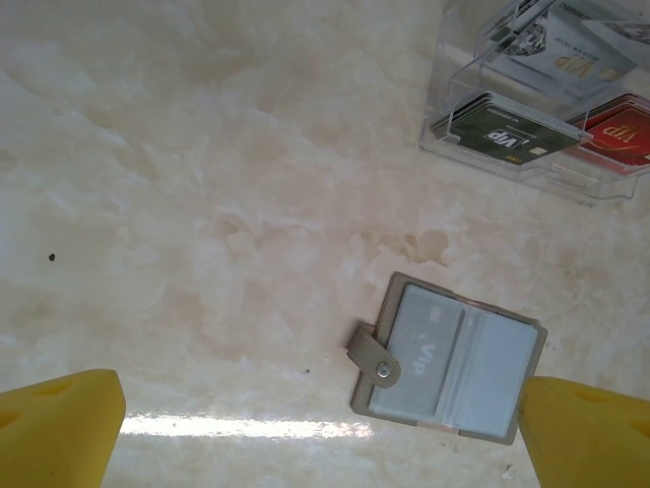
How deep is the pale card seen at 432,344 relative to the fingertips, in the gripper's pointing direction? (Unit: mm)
167 millimeters
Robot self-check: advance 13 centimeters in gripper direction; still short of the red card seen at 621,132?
yes
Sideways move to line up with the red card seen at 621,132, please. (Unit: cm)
right 21.8 centimeters
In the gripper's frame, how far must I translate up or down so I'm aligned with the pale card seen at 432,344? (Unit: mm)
down 124 millimeters
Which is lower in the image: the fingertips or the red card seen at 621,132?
the fingertips
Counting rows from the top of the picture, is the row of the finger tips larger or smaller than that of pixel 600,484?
smaller
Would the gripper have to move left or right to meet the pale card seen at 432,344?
right
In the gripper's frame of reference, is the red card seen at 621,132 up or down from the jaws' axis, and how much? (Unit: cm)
up 2.1 centimeters
